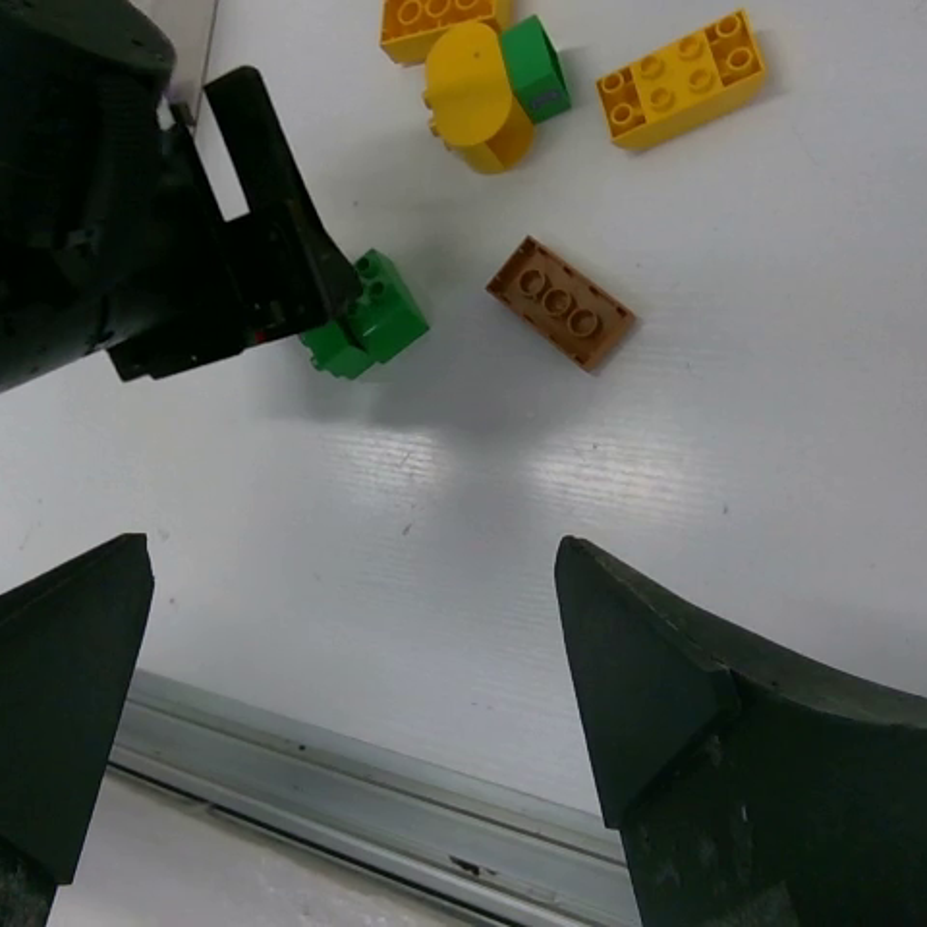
If you extend the line from the green lego at [532, 62] through the yellow brick at [692, 82] beyond the yellow brick at [692, 82], does it keep heading right or left horizontally?
Right
If the picture were mirrored vertically, on which side of the green lego at [532, 62] would the yellow brick at [692, 82] show up, right or left?
Right
